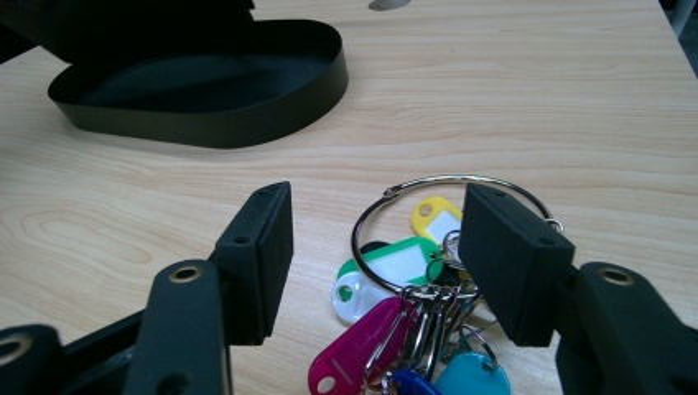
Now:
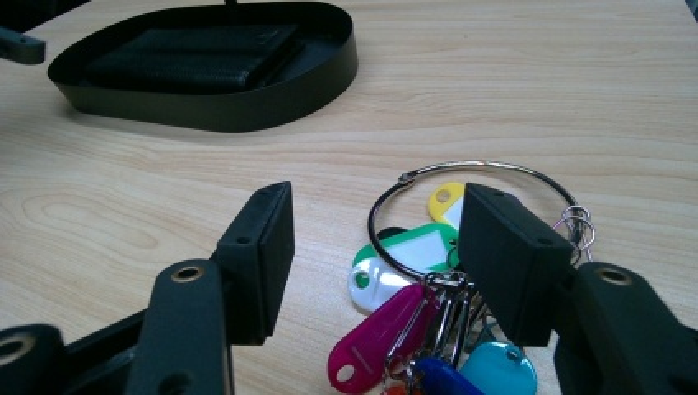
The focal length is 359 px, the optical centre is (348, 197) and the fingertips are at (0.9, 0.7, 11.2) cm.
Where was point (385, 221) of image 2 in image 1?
[369, 235]
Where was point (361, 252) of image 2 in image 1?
[345, 266]
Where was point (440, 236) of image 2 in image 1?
[421, 249]
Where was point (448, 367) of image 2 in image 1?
[421, 379]
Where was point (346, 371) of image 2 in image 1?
[327, 382]
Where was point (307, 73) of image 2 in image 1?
[299, 89]
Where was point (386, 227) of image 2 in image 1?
[369, 241]
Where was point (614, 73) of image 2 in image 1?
[595, 86]
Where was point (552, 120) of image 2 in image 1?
[533, 134]
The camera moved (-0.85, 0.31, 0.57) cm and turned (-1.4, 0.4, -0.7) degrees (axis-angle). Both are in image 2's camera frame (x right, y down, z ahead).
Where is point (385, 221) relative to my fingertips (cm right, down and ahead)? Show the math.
Match in image 1: (369, 235)
Lens distortion: small
With the camera's turn undone = (369, 235) rotated by (1.4, -0.4, 0.7) degrees = (366, 226)
Disparity in x = 366 - 385 = -19 px
Pixels from centre = 366 - 348 = 18 px
Depth = (focal length · move right - pixels from centre · move ahead) / disparity = (359 · (-0.85) - 18 · 0.57) / (-19) = (-305.15 - 10.26) / (-19) = -315.41 / (-19) = 16.6 cm
Right of the camera = (x - centre x) · depth / focal length = (385 - 348) · 16.6 / 359 = 1.7 cm
Down from the camera = (y - centre y) · depth / focal length = (221 - 197) · 16.6 / 359 = 1.1 cm
From the fingertips = (right, down, depth) - fingertips = (1.7, 1.1, 16.6) - (0.9, 0.7, 11.2) = (0.8, 0.4, 5.4) cm
Between the fingers? no
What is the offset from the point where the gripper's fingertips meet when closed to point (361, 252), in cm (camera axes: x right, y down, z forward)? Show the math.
Match in image 1: (345, 266)
Lens distortion: small
With the camera's turn undone = (345, 266) rotated by (1.4, -0.4, 0.7) degrees = (342, 257)
Disparity in x = 342 - 361 = -19 px
Pixels from centre = 342 - 348 = -6 px
Depth = (focal length · move right - pixels from centre · move ahead) / disparity = (359 · (-0.85) - (-6) · 0.57) / (-19) = (-305.15 - (-3.42)) / (-19) = -301.73 / (-19) = 15.9 cm
Right of the camera = (x - centre x) · depth / focal length = (361 - 348) · 15.9 / 359 = 0.6 cm
Down from the camera = (y - centre y) · depth / focal length = (252 - 197) · 15.9 / 359 = 2.4 cm
From the fingertips = (right, down, depth) - fingertips = (0.6, 2.4, 15.9) - (0.9, 0.7, 11.2) = (-0.3, 1.7, 4.7) cm
Between the fingers? no
